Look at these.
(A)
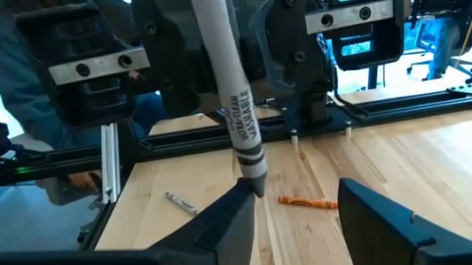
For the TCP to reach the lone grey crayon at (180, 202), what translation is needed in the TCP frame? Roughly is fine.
Left: 0.15 meters, down: 0.18 meters and forward: 0.27 meters
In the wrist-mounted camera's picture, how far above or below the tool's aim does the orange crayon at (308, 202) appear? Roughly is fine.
Down: 0.17 meters
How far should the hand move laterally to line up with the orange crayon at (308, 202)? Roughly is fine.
Right: 0.04 meters
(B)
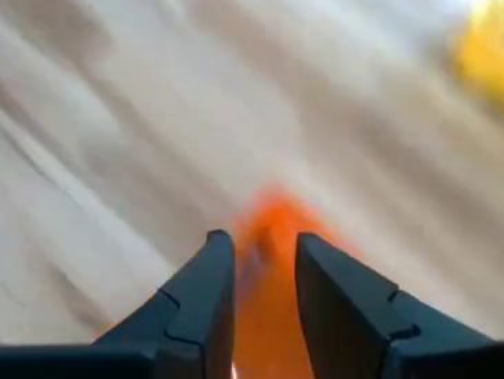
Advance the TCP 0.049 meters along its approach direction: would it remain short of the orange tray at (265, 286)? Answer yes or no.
Yes
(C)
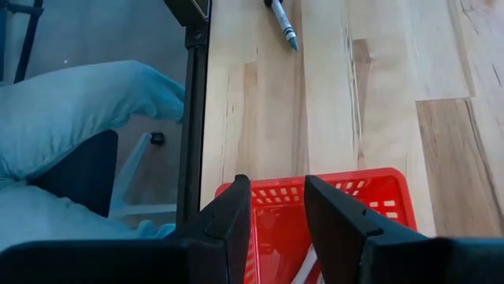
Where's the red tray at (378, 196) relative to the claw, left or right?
Right
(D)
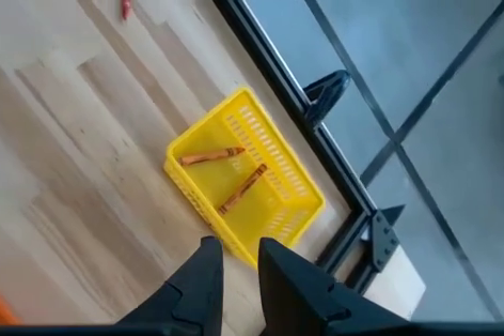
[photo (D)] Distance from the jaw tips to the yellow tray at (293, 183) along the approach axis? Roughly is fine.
~0.26 meters
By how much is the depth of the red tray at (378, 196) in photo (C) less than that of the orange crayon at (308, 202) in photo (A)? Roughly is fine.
0.24 meters
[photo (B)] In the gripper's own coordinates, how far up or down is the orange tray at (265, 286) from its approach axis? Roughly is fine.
Down: 0.10 meters
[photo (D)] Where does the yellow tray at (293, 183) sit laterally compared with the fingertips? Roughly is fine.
Right: 0.08 meters
